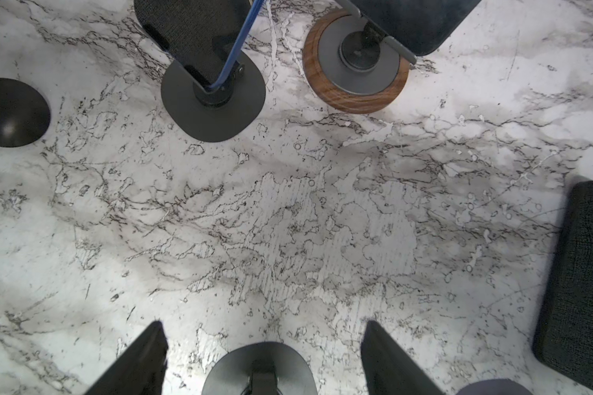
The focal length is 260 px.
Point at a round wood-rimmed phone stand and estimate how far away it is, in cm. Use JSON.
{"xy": [376, 85], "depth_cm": 22.7}
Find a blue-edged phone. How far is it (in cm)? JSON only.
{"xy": [197, 0], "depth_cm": 14.2}
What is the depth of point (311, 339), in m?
0.197
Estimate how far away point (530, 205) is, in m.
0.225
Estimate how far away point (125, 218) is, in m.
0.206
